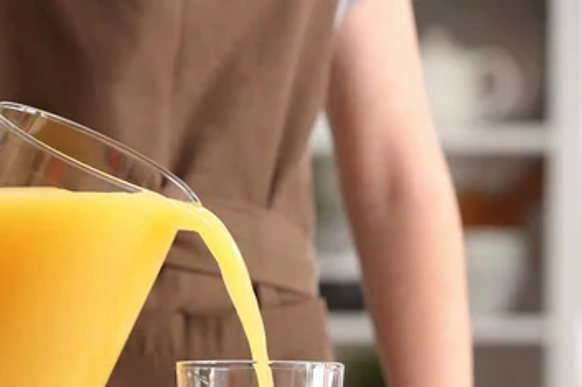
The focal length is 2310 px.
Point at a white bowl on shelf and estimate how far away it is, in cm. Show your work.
Location: (495, 267)
Opposite edges: (492, 313), (498, 228)
Apparent span = sqrt((498 - 492)**2 + (313 - 228)**2) = 85 px
Actual span ~ 13.8 cm
Depth = focal length * actual span / apparent span = 2310 * 13.8 / 85 = 375.0 cm
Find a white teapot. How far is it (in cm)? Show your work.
Location: (469, 79)
Opposite edges: (421, 53), (516, 106)
Apparent span = sqrt((516 - 421)**2 + (106 - 53)**2) = 109 px
Actual span ~ 17.6 cm
Depth = focal length * actual span / apparent span = 2310 * 17.6 / 109 = 373.0 cm
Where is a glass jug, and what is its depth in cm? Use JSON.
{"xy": [15, 317], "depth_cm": 117.6}
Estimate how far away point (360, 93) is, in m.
1.845
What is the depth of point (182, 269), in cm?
167.4
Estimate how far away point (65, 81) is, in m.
1.686
